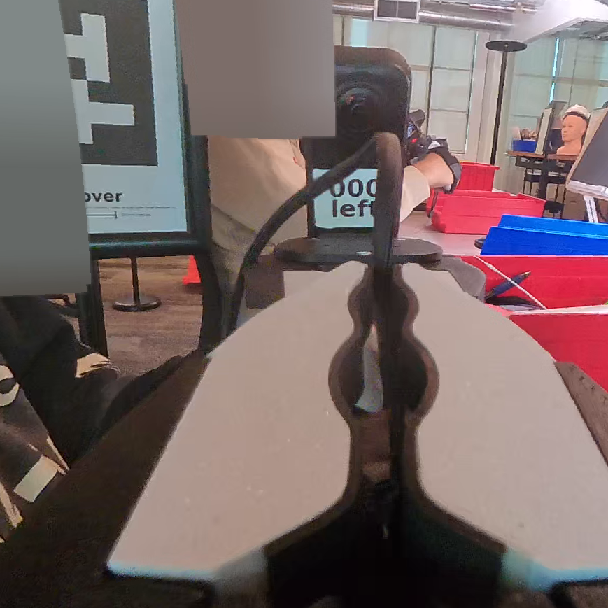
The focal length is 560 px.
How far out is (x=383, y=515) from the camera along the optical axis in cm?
15.2

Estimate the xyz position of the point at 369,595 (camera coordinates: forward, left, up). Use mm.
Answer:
(262, -34, -138)

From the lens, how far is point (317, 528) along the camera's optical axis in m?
0.07

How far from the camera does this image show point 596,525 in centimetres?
6.4

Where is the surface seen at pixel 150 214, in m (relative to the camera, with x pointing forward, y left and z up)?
(0.599, 0.146, 0.087)

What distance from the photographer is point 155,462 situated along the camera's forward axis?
0.08m

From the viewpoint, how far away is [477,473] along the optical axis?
7.3 centimetres

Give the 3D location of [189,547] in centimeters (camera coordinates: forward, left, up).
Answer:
(6.8, 1.2, -2.9)

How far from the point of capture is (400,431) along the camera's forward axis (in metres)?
0.13

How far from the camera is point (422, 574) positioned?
0.243 feet

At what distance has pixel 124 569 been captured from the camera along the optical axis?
67 millimetres

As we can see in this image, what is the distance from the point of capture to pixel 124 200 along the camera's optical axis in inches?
23.20
